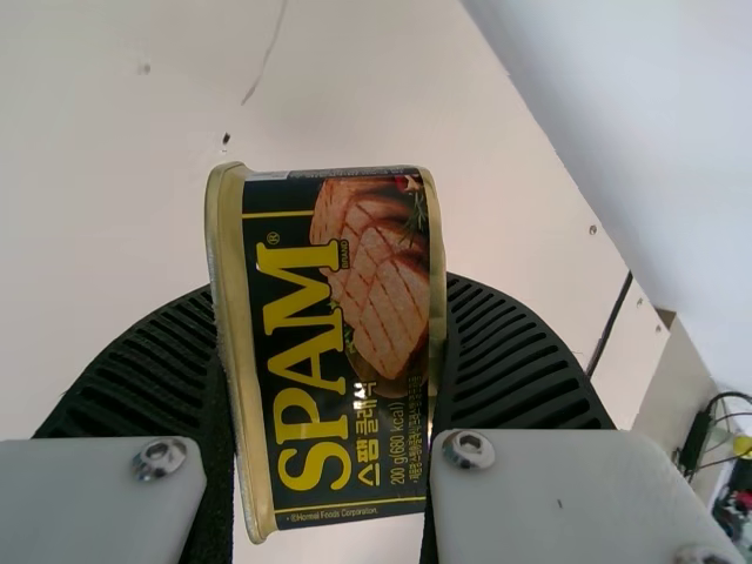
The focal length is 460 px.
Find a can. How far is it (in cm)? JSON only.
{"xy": [327, 273], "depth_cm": 9.5}
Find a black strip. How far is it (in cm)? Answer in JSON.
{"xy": [628, 281], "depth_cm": 75.6}
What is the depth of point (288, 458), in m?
0.101
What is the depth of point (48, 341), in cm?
25.6
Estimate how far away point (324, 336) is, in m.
0.097
